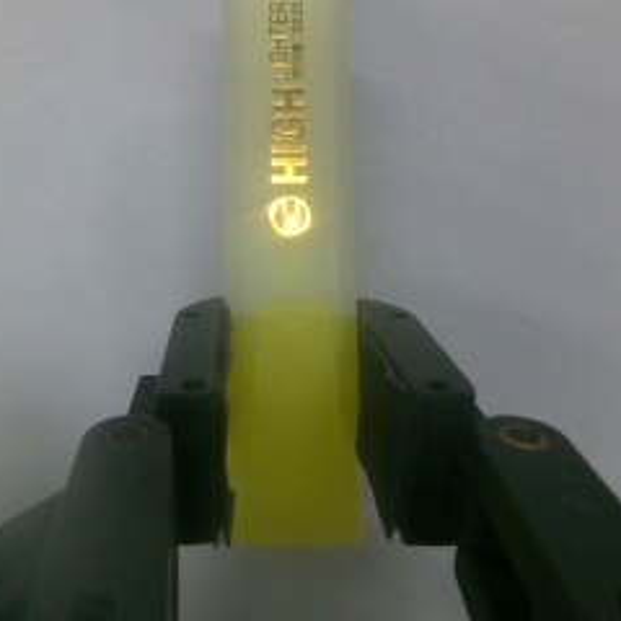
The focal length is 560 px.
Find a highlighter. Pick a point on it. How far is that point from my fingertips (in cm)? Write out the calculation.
Where the fingertips would meet: pixel (284, 342), depth ~ 11.2 cm
Highlighter: pixel (291, 260), depth ~ 8.3 cm
Forward = object depth - fingertip depth = 8.3 - 11.2 = -2.9 cm
Right of the fingertips ~ -0.1 cm
Down from the fingertips ~ -1.4 cm
Distance = sqrt(forward**2 + right**2 + down**2) = sqrt((-2.9)**2 + (-0.1)**2 + (-1.4)**2) = 3.2 cm
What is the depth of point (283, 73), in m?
0.087
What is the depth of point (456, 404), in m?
0.069
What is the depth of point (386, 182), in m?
0.137
